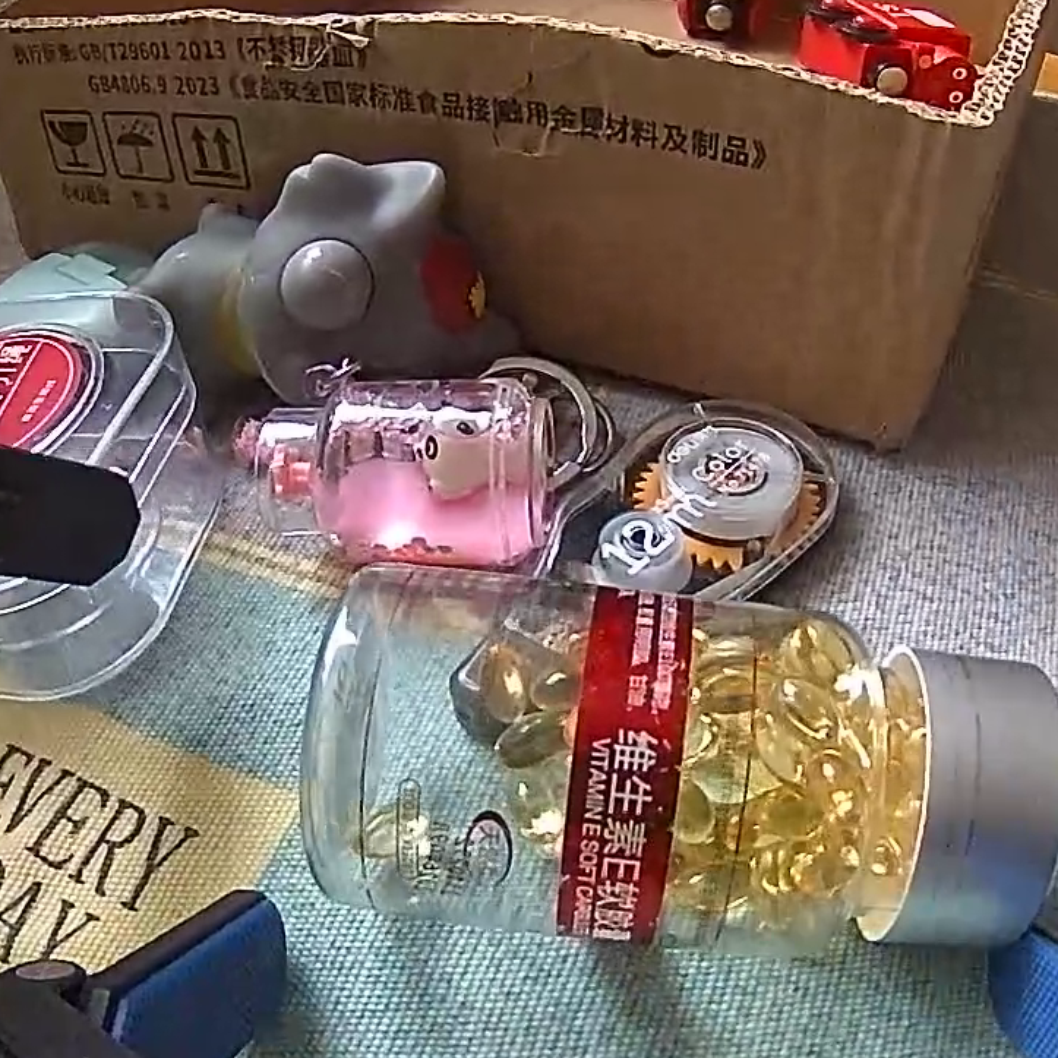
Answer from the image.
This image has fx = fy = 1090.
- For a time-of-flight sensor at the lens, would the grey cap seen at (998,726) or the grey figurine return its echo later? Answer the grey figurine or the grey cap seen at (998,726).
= the grey figurine
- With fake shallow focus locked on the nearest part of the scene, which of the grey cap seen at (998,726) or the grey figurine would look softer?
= the grey figurine
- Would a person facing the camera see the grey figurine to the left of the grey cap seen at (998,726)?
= no
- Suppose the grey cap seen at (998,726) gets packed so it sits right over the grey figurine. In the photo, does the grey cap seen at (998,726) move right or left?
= left
